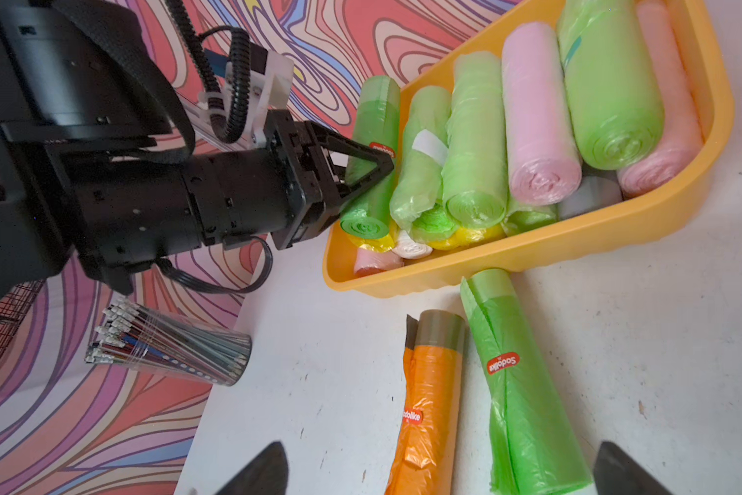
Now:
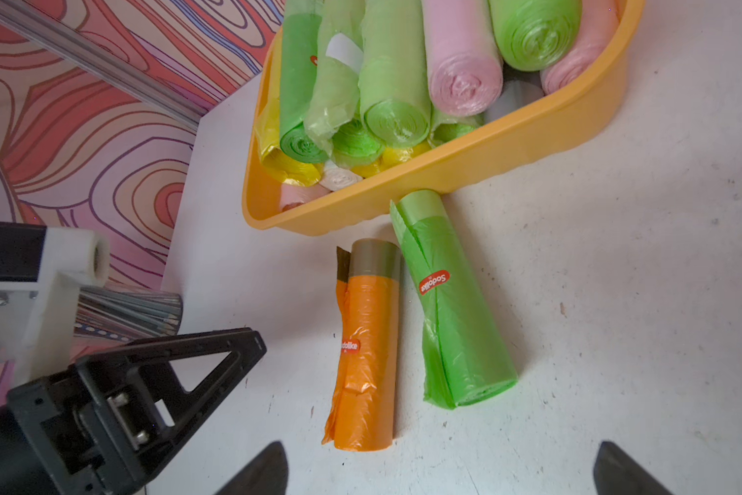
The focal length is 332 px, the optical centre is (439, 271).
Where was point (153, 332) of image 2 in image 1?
[224, 370]
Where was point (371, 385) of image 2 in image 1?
[431, 461]
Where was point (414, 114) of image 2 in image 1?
[492, 202]
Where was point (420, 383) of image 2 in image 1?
[481, 466]
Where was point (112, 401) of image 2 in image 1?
moved
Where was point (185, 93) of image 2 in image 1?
hidden
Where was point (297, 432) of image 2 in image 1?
out of view
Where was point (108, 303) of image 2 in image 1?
[189, 338]
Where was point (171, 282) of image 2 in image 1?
[244, 323]
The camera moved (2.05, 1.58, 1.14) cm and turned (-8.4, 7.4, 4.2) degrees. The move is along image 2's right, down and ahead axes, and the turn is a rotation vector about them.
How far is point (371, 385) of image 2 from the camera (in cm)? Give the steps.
Match in image 1: (431, 461)
Lens distortion: small, but non-square pixels can throw off triangulation
Depth by eye ≈ 24.6 cm
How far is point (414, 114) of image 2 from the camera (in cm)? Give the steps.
Match in image 1: (492, 202)
Lens distortion: small, but non-square pixels can throw off triangulation
Depth by eye ≈ 22.8 cm
